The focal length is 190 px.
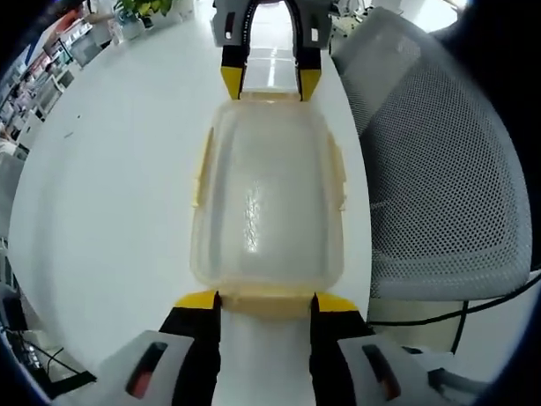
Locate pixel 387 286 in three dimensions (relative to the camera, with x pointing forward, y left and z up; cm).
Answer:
(14.8, -11.9, -8.4)

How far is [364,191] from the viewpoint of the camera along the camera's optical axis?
187 mm

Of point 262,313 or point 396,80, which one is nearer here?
point 262,313

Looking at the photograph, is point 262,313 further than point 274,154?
No

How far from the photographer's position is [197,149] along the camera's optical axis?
19.6cm

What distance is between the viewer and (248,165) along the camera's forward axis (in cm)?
17.7

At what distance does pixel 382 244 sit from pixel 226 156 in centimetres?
19.2

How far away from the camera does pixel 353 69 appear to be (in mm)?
261

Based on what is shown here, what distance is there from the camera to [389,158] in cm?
19.7

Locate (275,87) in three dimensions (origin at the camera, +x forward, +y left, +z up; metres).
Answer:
(0.232, -0.007, 0.166)

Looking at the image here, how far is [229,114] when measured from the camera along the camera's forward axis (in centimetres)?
18.5

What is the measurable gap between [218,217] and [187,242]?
0.040 metres

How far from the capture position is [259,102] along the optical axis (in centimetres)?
16.7

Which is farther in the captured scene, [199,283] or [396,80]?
[396,80]

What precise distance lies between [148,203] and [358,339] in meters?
0.216

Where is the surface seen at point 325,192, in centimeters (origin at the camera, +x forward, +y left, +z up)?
(18.0, -5.5, 1.1)

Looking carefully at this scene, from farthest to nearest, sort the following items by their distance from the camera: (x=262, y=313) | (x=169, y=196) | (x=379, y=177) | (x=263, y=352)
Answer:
(x=379, y=177), (x=169, y=196), (x=263, y=352), (x=262, y=313)

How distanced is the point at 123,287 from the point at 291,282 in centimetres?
18.5

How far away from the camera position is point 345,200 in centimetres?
18.2

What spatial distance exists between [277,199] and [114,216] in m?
0.198

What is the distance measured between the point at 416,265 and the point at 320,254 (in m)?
0.098

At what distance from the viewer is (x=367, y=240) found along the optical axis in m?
0.170

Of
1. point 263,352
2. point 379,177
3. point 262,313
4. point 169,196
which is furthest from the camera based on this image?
point 379,177
